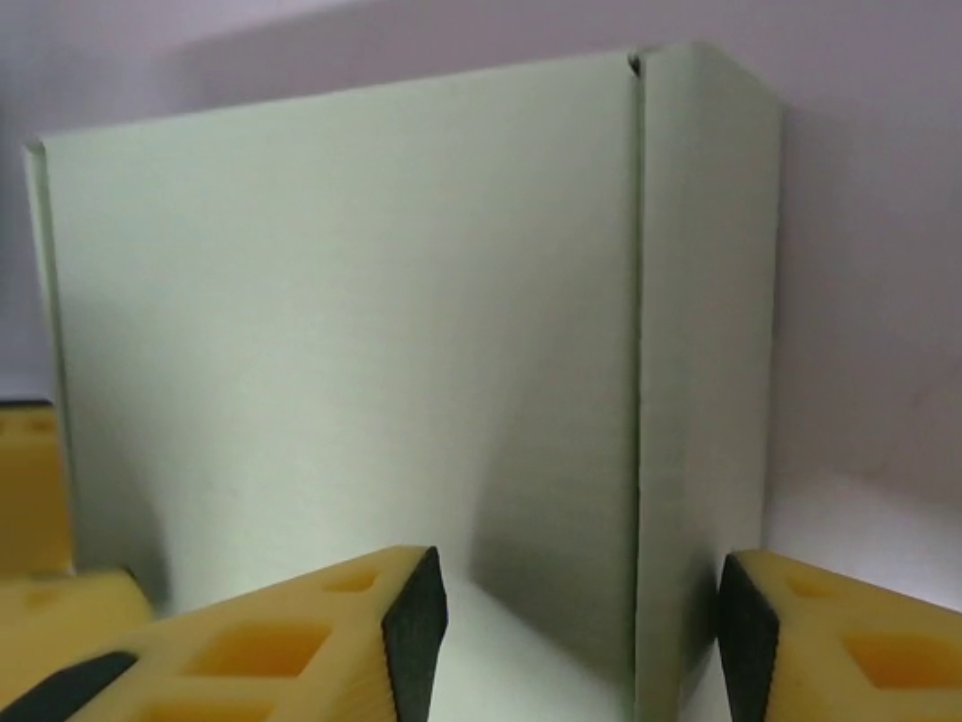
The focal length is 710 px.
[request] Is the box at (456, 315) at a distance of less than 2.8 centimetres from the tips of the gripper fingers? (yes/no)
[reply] No.
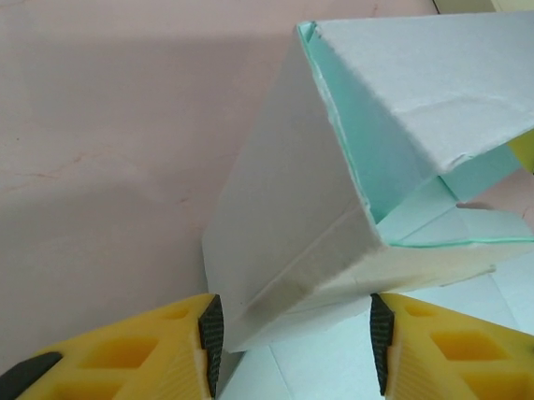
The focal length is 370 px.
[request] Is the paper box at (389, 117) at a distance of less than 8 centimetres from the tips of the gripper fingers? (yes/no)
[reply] Yes.
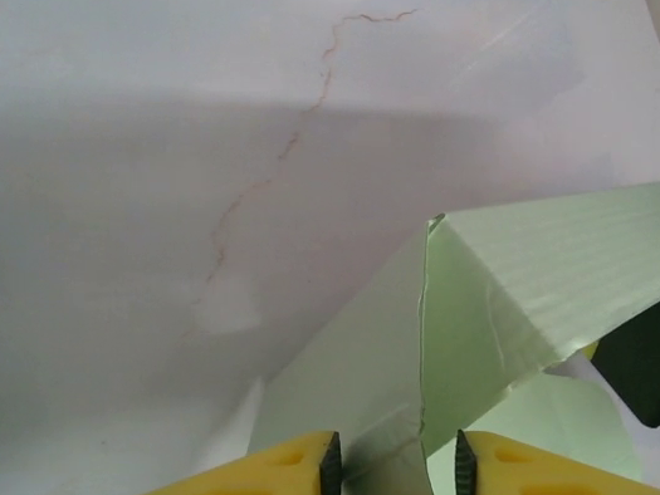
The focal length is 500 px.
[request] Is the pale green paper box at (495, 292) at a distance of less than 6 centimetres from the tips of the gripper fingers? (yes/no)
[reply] Yes.
